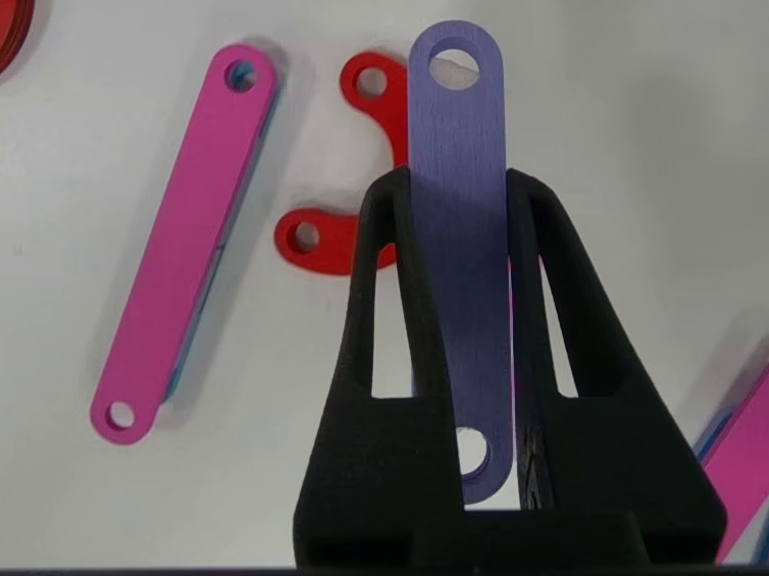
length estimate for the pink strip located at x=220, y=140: 5.1in.
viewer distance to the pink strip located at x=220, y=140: 7.7in.
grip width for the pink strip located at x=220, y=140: 0.9in.
